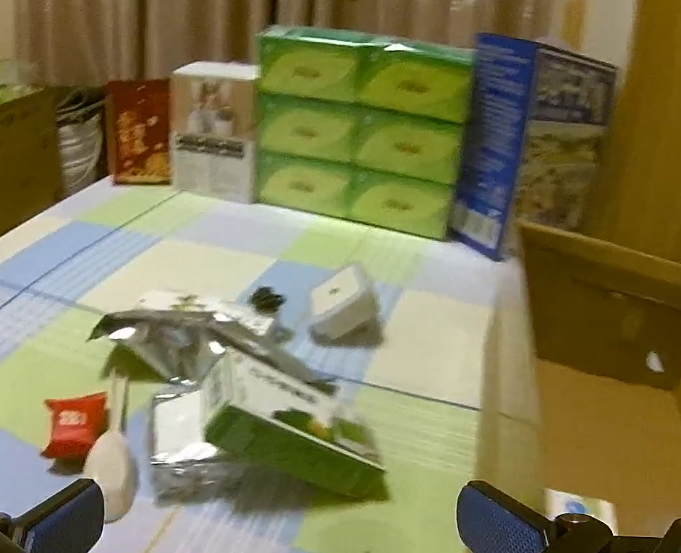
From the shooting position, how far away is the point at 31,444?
321mm

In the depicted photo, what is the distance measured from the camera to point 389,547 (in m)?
0.292

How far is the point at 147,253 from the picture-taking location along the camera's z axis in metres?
0.595

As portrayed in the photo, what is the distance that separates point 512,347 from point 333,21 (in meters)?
1.413

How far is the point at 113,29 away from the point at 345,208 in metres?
1.328

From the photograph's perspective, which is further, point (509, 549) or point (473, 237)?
point (473, 237)

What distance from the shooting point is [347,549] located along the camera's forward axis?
28.8cm

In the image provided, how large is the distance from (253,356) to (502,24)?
4.610 feet

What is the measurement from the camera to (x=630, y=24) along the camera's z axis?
64.3 cm

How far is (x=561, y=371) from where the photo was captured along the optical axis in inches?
18.48

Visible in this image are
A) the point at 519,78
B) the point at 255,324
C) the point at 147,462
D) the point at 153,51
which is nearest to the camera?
the point at 147,462

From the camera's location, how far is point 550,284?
451 mm

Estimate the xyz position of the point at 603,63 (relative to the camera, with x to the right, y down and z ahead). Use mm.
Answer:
(361, -298, 639)

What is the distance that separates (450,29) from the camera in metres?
1.402

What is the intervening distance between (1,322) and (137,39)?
56.41 inches

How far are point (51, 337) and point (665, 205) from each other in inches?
32.56

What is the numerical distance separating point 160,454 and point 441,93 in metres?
0.503

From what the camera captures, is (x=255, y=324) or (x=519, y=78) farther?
(x=519, y=78)

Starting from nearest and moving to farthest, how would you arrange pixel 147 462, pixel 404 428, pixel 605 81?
pixel 147 462 < pixel 404 428 < pixel 605 81

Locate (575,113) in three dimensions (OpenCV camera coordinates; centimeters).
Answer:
(30.7, -21.9, 63.9)

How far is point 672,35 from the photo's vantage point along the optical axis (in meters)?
0.617

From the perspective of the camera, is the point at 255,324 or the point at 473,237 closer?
the point at 255,324

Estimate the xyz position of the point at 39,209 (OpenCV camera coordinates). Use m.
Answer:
(-0.846, -0.217, 1.374)
